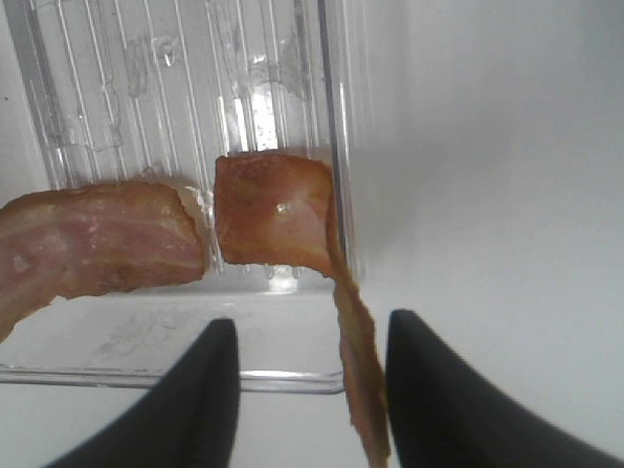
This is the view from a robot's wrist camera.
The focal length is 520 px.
[INFO] point (384, 29) range from camera: 16.3 centimetres
[INFO] real distance point (576, 43) to point (72, 94): 16.9 centimetres
[INFO] point (91, 207) z distance from camera: 19.9 centimetres
[INFO] point (91, 207) distance from point (170, 10): 7.8 centimetres
[INFO] point (34, 360) vs point (426, 431) closest: point (426, 431)
[INFO] depth to point (72, 94): 19.1 centimetres
